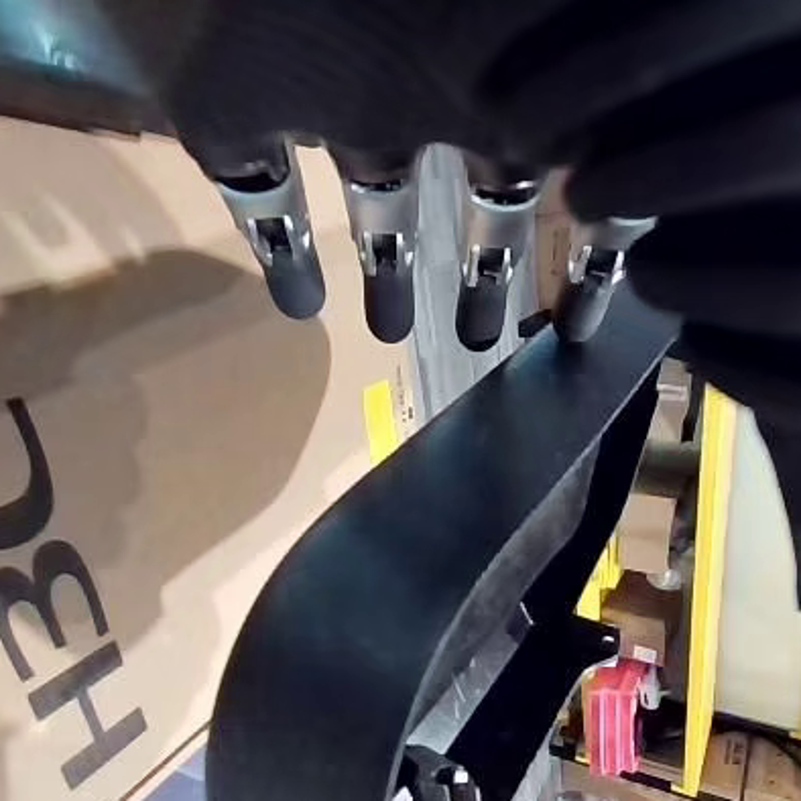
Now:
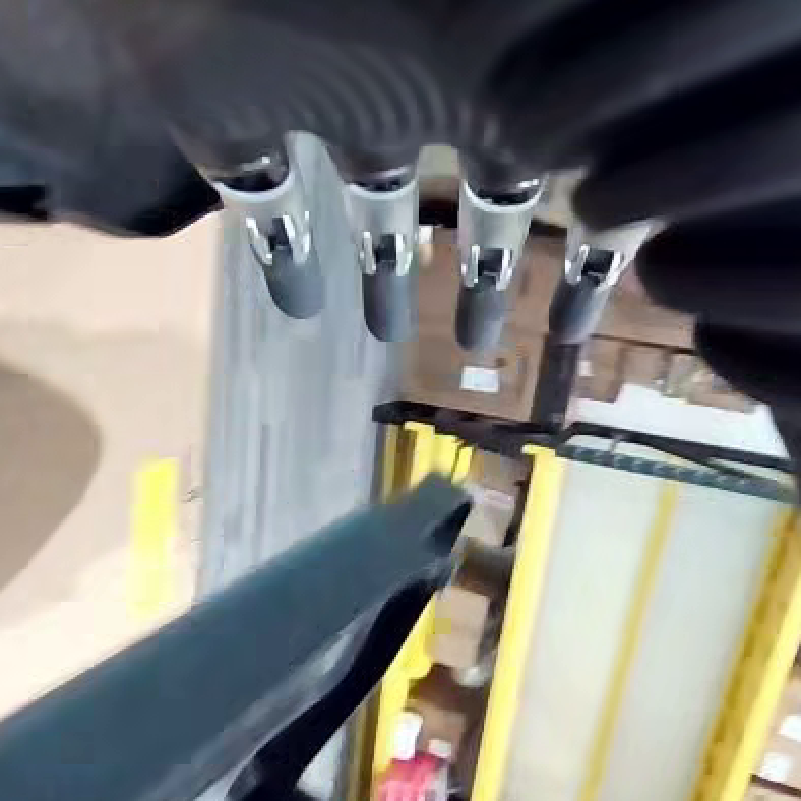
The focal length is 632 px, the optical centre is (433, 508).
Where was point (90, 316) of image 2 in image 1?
hidden
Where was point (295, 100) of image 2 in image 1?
on the gripper
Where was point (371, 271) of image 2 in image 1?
on the gripper
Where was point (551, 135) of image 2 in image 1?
on the gripper
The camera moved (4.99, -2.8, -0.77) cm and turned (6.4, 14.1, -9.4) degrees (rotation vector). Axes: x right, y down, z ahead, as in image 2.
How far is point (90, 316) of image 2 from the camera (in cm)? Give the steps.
In image 1: hidden, so can't triangulate
Depth by eye ≈ 35.2 cm
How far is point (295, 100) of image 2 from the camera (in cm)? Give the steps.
In image 1: it moves with the camera, so can't triangulate
Depth by eye ≈ 8.0 cm
